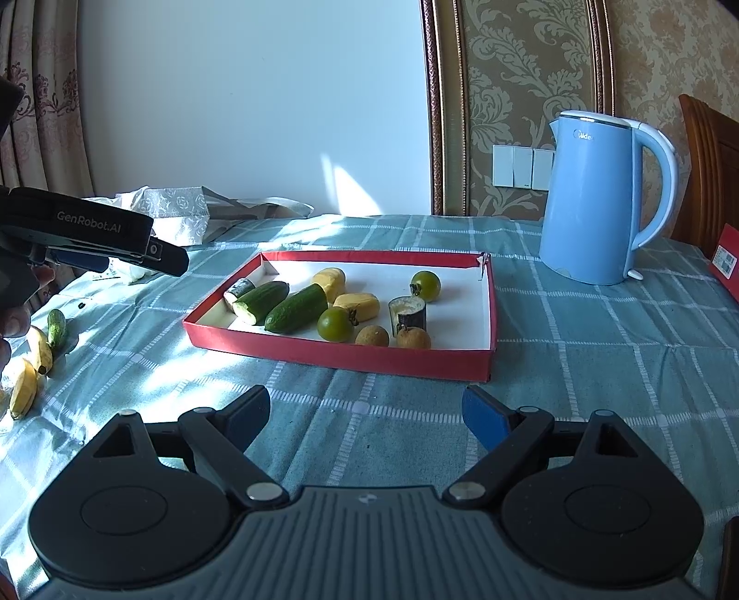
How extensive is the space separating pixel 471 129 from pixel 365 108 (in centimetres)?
25.2

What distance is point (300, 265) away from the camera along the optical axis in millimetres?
479

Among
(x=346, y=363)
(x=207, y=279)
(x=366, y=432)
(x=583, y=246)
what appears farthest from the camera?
(x=207, y=279)

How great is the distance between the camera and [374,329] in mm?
314

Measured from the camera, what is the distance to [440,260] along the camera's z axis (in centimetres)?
42.7

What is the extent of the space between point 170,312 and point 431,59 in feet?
2.123

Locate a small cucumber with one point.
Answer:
(57, 327)

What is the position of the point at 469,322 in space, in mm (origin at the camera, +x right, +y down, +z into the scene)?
(106, 15, 350)

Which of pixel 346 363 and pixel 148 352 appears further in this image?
pixel 148 352

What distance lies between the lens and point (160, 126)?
2.705 ft

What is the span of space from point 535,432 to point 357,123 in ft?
2.629

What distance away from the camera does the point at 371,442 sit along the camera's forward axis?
24.1 centimetres

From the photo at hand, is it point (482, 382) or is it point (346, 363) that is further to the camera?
point (346, 363)

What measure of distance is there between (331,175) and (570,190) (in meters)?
0.594

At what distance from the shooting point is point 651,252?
0.483m

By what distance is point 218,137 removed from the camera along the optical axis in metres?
0.819

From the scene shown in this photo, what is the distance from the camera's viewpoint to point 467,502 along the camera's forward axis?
52 millimetres

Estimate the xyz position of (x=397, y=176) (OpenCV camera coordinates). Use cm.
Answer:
(7.3, -30.9, 77.2)
